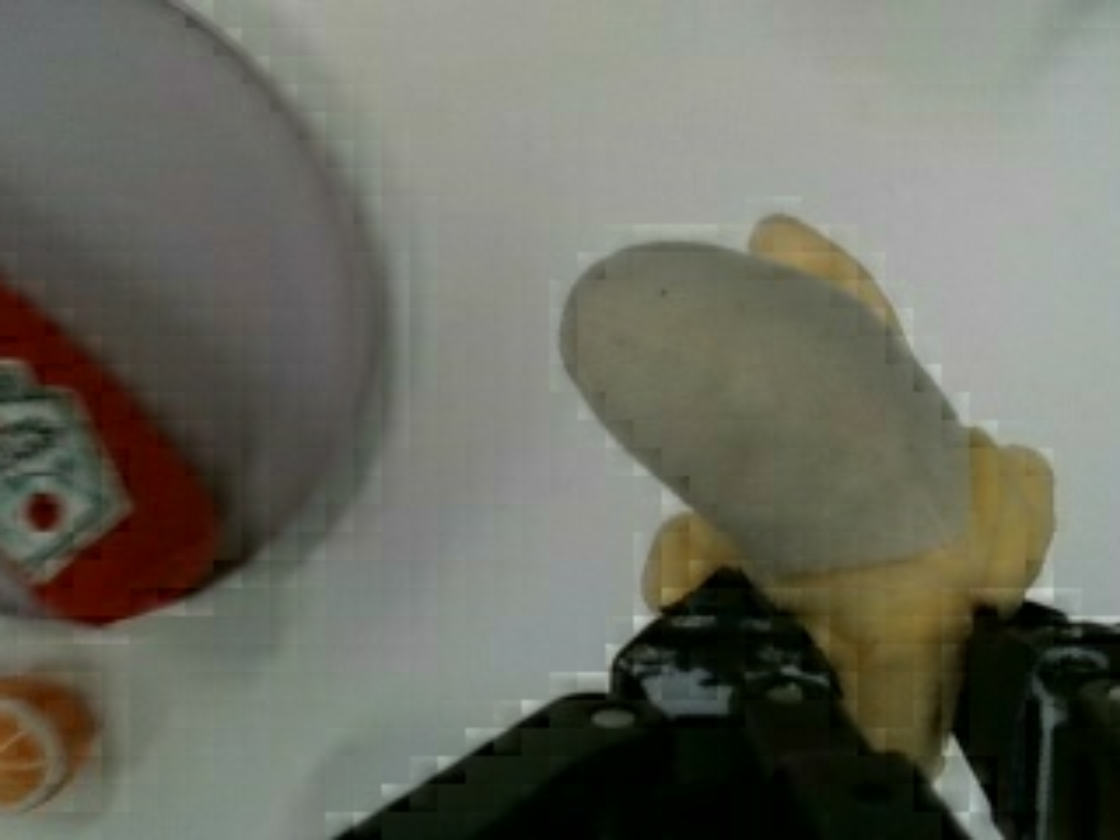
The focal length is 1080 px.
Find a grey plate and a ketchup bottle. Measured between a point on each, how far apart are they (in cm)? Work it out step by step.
Grey plate: pixel (92, 138), depth: about 38.0 cm
Ketchup bottle: pixel (33, 446), depth: about 33.6 cm
Offset across the image: about 10.6 cm
Depth offset = 38.0 - 33.6 = 4.4 cm
Straight-line distance = sqrt(offset across the image^2 + depth offset^2) = sqrt(10.6^2 + 4.4^2) = 11.5 cm
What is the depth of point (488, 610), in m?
0.40
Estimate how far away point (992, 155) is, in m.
0.40
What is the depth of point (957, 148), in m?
0.40
